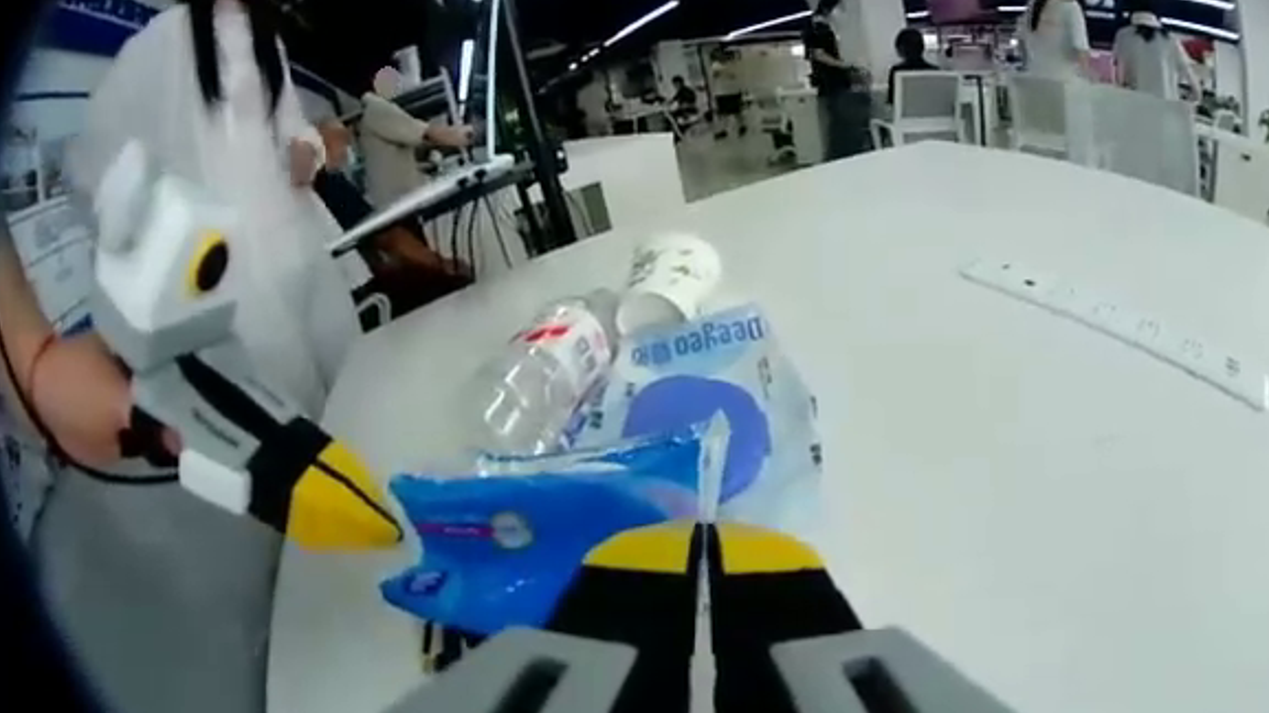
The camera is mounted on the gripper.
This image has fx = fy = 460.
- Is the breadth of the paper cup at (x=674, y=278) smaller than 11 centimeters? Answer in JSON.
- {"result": true}
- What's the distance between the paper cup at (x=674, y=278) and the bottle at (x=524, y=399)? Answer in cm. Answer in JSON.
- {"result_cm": 13.4}
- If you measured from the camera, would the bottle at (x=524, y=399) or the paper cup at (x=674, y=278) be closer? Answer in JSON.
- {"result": "bottle"}
